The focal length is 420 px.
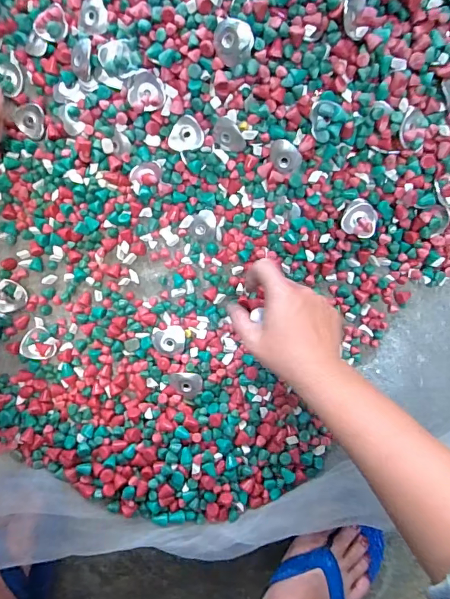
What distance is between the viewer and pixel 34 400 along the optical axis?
18.19 inches

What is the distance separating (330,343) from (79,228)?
0.946 ft

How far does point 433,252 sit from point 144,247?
0.32 metres

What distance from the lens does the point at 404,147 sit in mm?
414

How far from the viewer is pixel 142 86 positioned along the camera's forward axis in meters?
0.41

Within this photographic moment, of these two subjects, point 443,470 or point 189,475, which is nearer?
point 443,470

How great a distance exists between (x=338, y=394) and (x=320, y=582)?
244 millimetres

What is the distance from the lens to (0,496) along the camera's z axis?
0.44 m

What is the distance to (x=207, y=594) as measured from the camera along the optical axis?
19.48 inches

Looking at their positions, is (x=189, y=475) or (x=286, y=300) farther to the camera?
(x=189, y=475)

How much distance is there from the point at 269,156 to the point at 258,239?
0.09m

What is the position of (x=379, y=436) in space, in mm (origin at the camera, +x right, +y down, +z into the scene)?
(112, 100, 303)

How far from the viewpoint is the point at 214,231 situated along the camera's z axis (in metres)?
0.46

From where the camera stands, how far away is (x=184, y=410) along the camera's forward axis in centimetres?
45.4

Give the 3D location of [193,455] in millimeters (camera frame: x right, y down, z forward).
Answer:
(-33, 165, 442)

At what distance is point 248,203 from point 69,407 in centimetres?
30.0

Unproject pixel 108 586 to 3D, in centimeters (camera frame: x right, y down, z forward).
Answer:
(-13.6, 33.7, 48.9)

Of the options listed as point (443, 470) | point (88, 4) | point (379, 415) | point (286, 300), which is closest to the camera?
point (443, 470)

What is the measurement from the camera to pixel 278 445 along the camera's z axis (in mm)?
454

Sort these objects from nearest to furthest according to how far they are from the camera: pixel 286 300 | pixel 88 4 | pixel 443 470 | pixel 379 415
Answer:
pixel 443 470 < pixel 379 415 < pixel 286 300 < pixel 88 4

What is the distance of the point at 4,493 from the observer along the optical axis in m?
0.44

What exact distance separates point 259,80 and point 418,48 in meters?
0.15
